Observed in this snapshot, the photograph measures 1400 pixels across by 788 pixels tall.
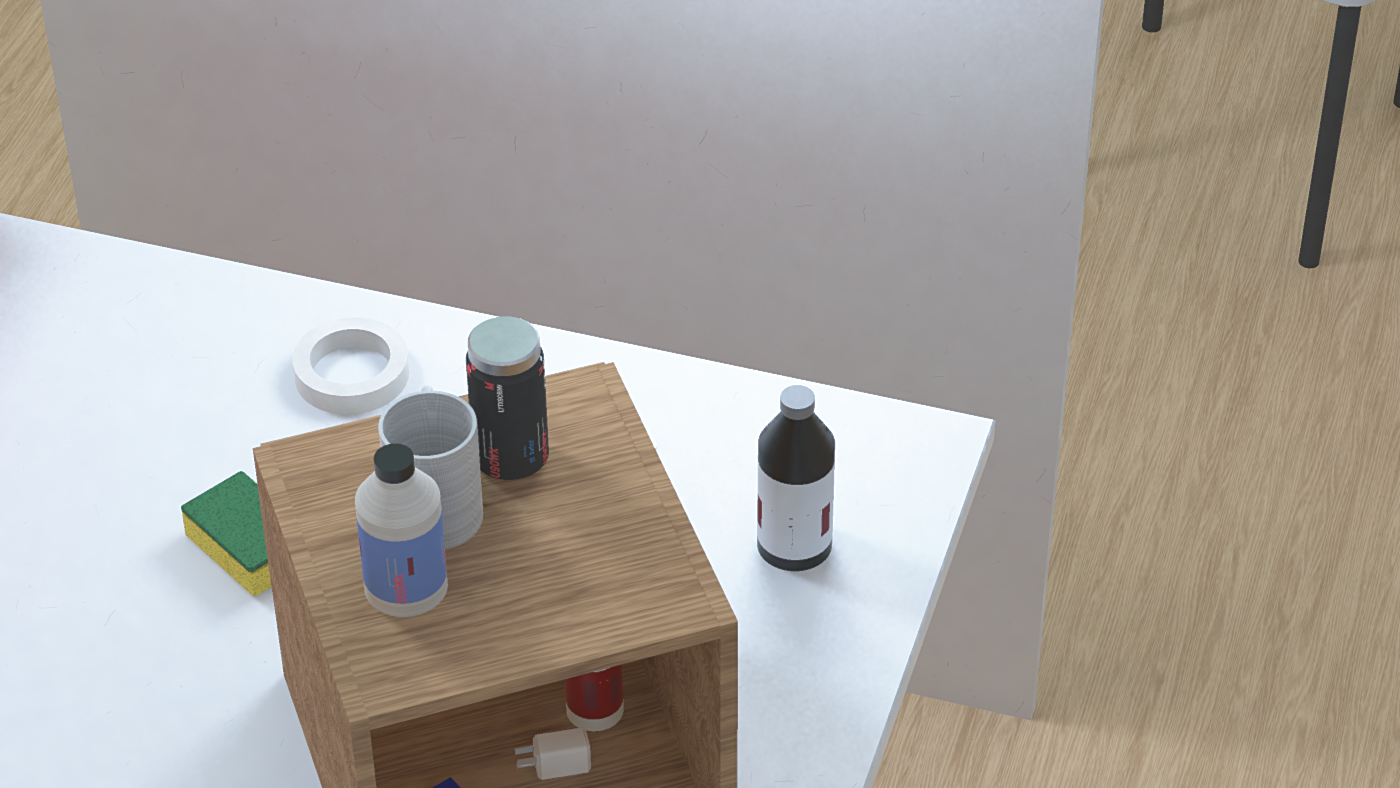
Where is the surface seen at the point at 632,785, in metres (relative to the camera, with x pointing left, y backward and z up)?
(0.056, -2.768, -0.325)

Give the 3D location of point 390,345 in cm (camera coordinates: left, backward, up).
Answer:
(29.2, -314.4, 4.6)

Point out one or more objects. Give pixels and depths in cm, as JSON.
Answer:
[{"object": "bottle", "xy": [401, 535], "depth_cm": 249.2}, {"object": "jar", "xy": [508, 397], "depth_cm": 258.9}]

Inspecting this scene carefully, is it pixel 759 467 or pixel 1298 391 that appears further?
pixel 1298 391

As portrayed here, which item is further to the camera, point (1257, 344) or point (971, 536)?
point (1257, 344)

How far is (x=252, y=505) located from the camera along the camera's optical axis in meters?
2.974

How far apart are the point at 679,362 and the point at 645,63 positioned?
369 mm

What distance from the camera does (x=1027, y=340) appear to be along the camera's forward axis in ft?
11.363

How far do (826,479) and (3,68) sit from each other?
222.4 cm

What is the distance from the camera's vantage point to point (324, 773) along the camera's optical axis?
274.0cm

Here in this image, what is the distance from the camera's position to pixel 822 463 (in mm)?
2881

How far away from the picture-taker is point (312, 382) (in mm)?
3108

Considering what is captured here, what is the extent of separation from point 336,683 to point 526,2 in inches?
41.61

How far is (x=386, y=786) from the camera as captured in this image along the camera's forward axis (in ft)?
9.084

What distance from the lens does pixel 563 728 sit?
2.813m

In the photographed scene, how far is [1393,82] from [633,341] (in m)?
1.554

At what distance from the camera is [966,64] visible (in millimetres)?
3244
